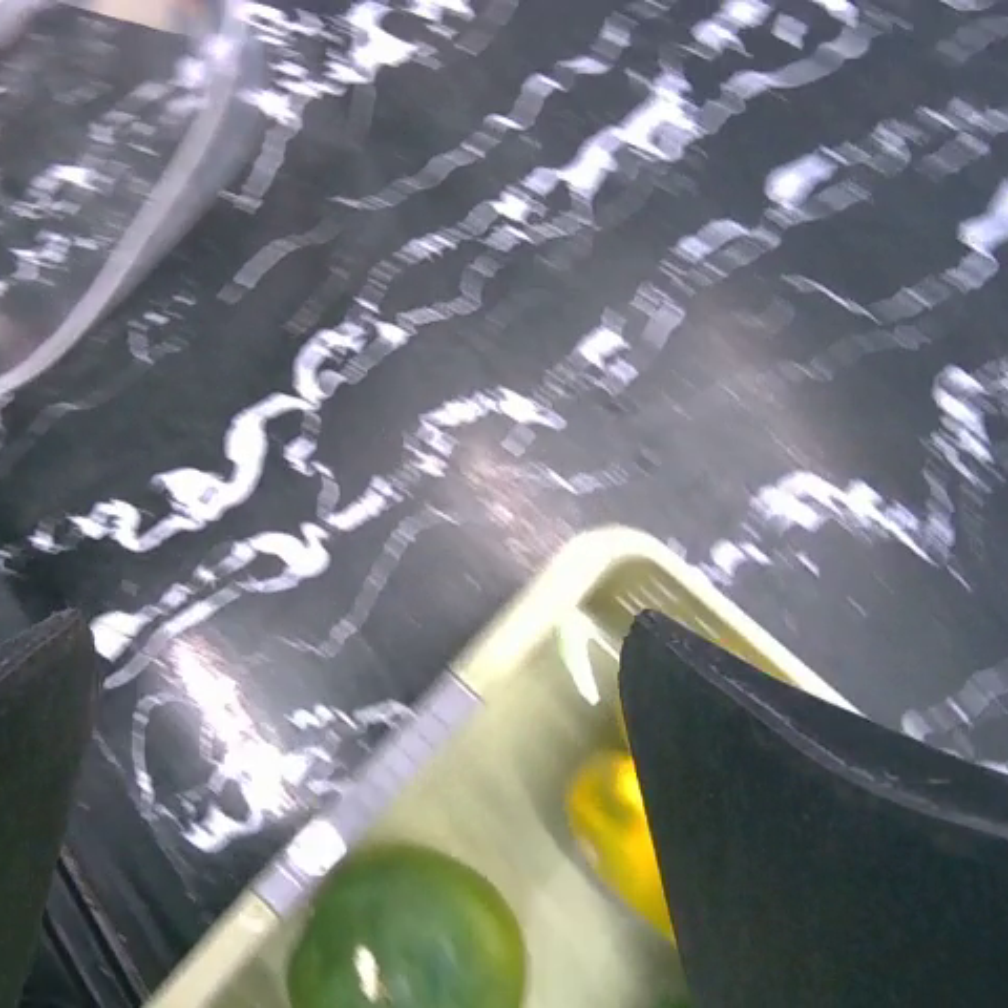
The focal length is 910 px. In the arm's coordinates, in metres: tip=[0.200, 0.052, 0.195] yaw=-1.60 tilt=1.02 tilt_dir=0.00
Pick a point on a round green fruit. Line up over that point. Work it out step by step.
Round green fruit: pixel (414, 933)
Spot straight below the gripper: (382, 641)
Offset right in the image ≈ 0.010 m
Offset up in the image ≈ -0.086 m
Image right, in the arm's axes = (cos(yaw), sin(yaw)) = (cos(-1.60), sin(-1.60)) = (-0.029, -1.000)
Image up, in the arm's axes = (-sin(yaw), cos(yaw)) = (1.000, -0.029)
Move = offset right * image right + offset up * image up = 0.010 * (-0.029, -1.000) + (-0.086) * (1.000, -0.029) = (-0.086, -0.008) m
Target = tip + move = (0.200, 0.052) + (-0.086, -0.008) = (0.114, 0.044) m
Length of the move = sqrt((-0.086)^2 + (-0.008)^2) = 0.086 m
Already lined up (within 0.02 m)? 0.086 >= 0.02, so no
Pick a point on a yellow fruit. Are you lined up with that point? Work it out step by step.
Yellow fruit: pixel (605, 807)
Spot straight below the gripper: (382, 641)
Offset right in the image ≈ 0.071 m
Offset up in the image ≈ -0.053 m
Image right, in the arm's axes = (cos(yaw), sin(yaw)) = (cos(-1.60), sin(-1.60)) = (-0.029, -1.000)
Image up, in the arm's axes = (-sin(yaw), cos(yaw)) = (1.000, -0.029)
Move = offset right * image right + offset up * image up = 0.071 * (-0.029, -1.000) + (-0.053) * (1.000, -0.029) = (-0.055, -0.069) m
Target = tip + move = (0.200, 0.052) + (-0.055, -0.069) = (0.145, -0.017) m
Length of the move = sqrt((-0.055)^2 + (-0.069)^2) = 0.088 m
Lined up (within 0.02 m)? 0.088 >= 0.02, so no
